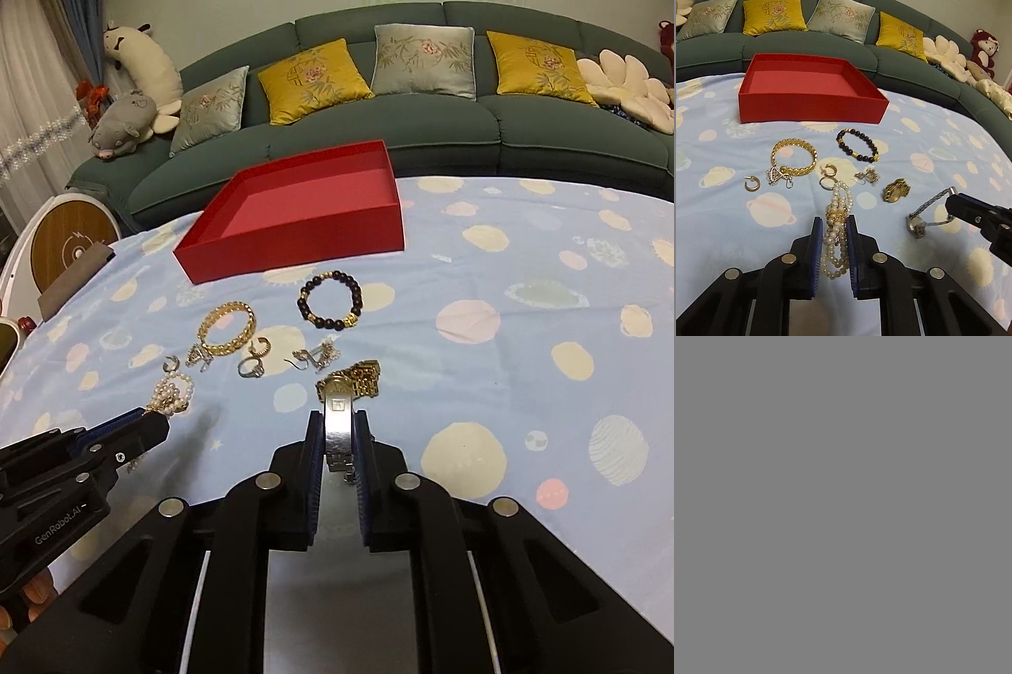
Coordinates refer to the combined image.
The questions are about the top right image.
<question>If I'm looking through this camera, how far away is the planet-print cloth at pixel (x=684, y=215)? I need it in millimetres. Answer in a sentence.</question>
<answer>The estimated depth of the planet-print cloth at pixel (x=684, y=215) from the camera is 133 millimetres.</answer>
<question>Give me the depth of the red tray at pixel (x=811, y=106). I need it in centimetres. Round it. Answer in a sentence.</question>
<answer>The red tray at pixel (x=811, y=106) appears at a camera distance of 27 centimetres.</answer>
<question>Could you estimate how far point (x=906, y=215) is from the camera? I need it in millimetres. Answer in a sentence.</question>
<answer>Along the camera's viewing axis, point (x=906, y=215) is 210 millimetres out.</answer>
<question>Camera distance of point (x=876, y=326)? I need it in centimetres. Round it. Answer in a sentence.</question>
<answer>The depth of point (x=876, y=326) is 12 centimetres.</answer>
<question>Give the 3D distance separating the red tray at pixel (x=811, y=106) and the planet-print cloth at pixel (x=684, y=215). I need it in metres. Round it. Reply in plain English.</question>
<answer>Straight-line distance, the red tray at pixel (x=811, y=106) to the planet-print cloth at pixel (x=684, y=215): 0.22 metres.</answer>
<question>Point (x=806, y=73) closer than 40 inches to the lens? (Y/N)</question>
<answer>Y</answer>
